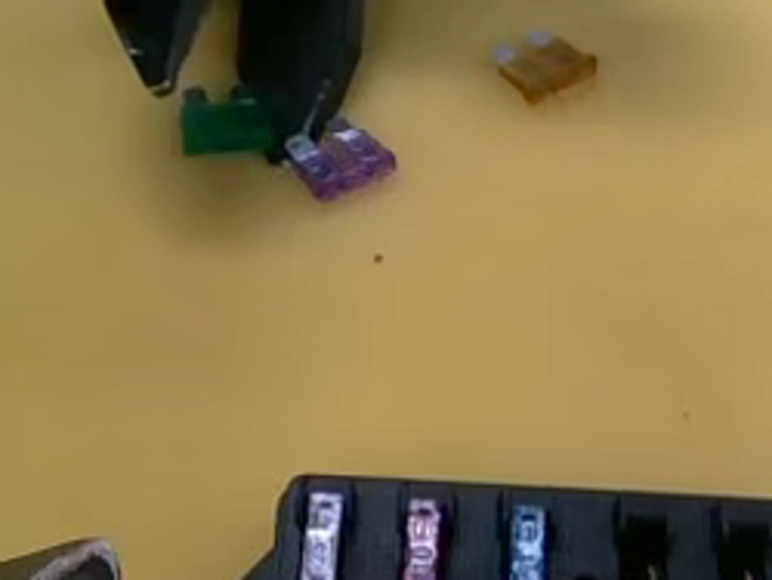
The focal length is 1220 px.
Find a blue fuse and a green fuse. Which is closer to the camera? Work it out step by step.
Blue fuse: at (529, 519), depth ~ 18.4 cm
Green fuse: at (220, 128), depth ~ 25.0 cm
Depths: 18.4 < 25.0
Closer to the camera: blue fuse
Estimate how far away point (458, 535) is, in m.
0.186
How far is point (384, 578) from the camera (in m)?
0.182
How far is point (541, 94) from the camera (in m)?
0.267
